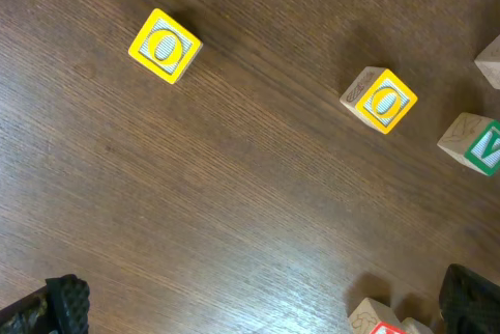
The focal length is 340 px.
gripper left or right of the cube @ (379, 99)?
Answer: left
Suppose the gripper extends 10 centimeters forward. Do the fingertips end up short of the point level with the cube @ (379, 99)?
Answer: yes
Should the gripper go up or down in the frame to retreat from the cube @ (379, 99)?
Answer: down
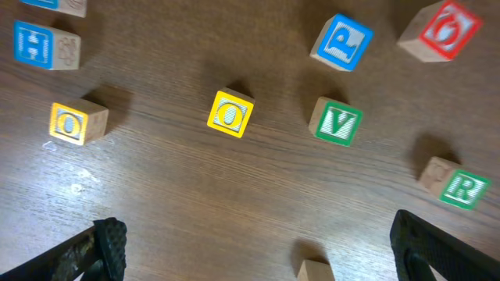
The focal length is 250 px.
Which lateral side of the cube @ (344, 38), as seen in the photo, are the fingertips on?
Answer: left
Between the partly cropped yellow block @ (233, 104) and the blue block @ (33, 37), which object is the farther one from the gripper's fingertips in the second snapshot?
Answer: the blue block
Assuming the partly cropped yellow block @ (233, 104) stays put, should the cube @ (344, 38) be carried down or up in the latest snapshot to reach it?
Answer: down
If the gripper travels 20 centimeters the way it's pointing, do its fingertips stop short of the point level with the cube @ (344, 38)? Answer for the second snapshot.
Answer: no
